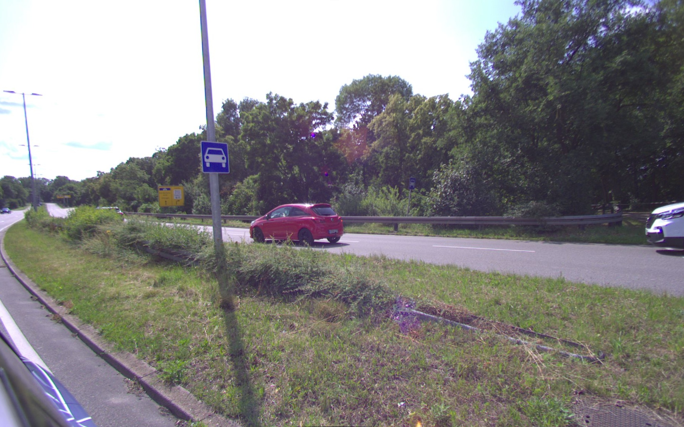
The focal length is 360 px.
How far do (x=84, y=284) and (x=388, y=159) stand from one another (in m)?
35.9

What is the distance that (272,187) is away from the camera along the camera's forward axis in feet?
91.9

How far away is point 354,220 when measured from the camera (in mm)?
11860

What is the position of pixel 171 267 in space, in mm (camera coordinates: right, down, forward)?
(-3329, 1076, 7185)

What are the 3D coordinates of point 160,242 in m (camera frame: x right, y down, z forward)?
(-3.99, 0.66, 8.06)

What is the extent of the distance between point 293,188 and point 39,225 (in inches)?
634

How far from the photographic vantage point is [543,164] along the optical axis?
49.4 ft

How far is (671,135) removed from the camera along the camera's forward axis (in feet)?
62.9

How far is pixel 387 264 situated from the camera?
686 cm

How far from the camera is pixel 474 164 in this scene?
16034 millimetres

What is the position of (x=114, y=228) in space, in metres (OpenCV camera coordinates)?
(-6.77, 0.47, 10.83)

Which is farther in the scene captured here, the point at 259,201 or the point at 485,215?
the point at 259,201

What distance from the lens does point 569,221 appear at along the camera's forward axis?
509 inches

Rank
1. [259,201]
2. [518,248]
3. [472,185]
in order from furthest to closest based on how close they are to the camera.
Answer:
1. [259,201]
2. [472,185]
3. [518,248]

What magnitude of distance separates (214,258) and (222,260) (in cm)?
63

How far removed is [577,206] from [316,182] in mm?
15978

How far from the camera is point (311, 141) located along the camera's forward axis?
25.1 meters

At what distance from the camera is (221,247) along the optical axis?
5.91 metres

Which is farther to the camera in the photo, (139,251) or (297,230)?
(297,230)

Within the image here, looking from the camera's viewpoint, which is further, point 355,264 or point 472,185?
point 472,185

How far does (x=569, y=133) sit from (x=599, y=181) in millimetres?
2469

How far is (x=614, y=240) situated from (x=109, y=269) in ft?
47.7

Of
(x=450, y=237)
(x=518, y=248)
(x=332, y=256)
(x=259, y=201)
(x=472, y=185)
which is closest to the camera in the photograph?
(x=332, y=256)
